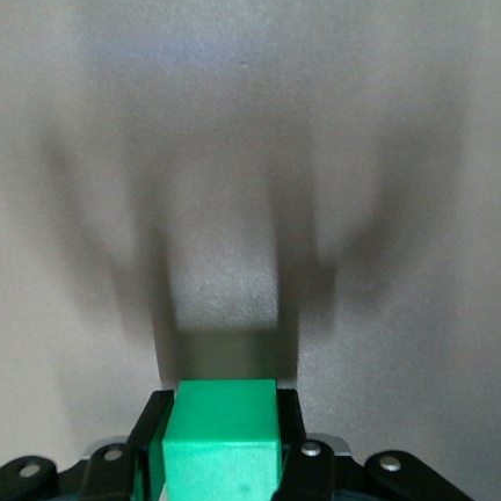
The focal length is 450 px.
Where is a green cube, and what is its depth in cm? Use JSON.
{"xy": [224, 450], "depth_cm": 12.4}
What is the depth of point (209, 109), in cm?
13.3
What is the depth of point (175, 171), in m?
0.141
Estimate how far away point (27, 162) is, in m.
0.140
